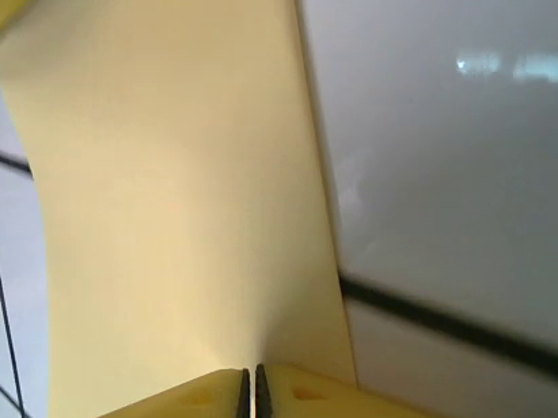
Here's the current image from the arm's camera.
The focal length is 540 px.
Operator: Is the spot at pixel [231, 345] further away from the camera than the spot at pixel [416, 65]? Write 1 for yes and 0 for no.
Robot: 1
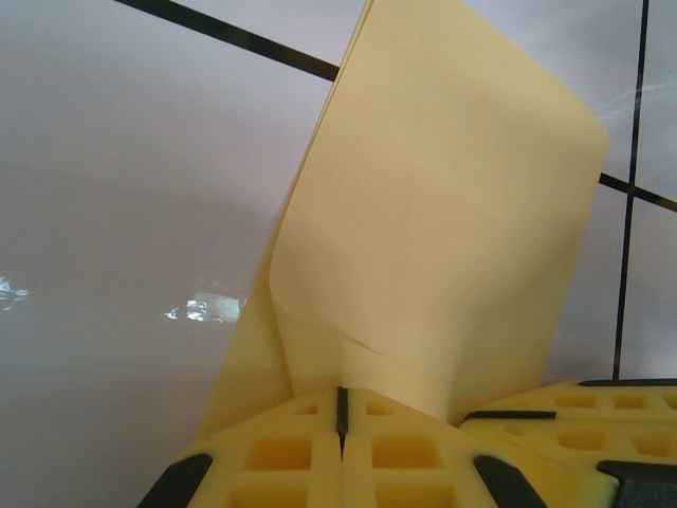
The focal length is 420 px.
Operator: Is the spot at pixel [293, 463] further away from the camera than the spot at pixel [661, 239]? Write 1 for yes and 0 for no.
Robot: 0
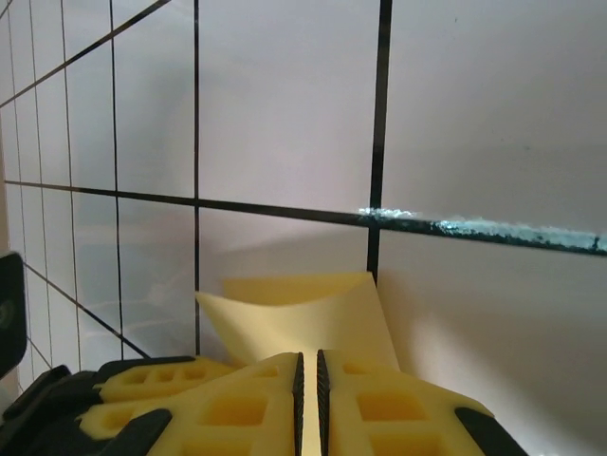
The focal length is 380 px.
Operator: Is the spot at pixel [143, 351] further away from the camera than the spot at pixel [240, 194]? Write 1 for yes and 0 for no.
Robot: 1
